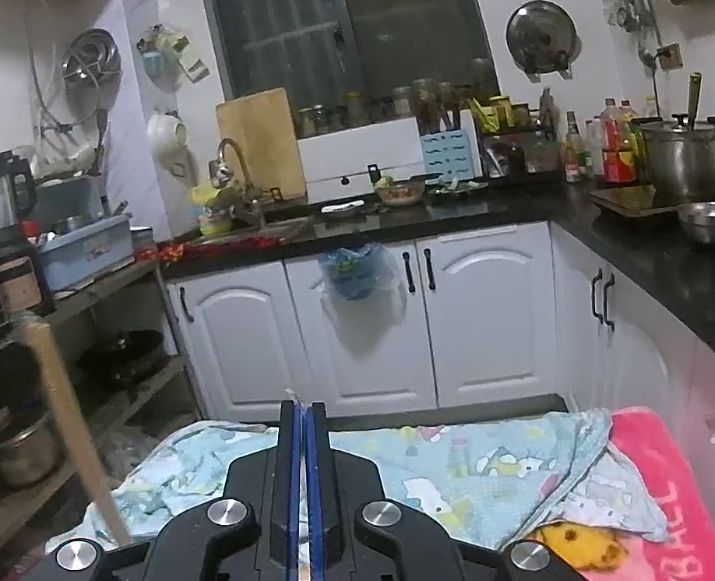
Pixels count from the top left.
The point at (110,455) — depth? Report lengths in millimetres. 1154 mm.
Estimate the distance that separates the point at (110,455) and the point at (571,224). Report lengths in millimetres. 1370 mm.
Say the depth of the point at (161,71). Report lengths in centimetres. 174.6 cm.
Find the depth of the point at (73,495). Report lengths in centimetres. 103.8 cm.
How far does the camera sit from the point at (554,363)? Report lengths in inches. 57.5 in.
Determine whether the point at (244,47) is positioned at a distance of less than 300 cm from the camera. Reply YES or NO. YES.
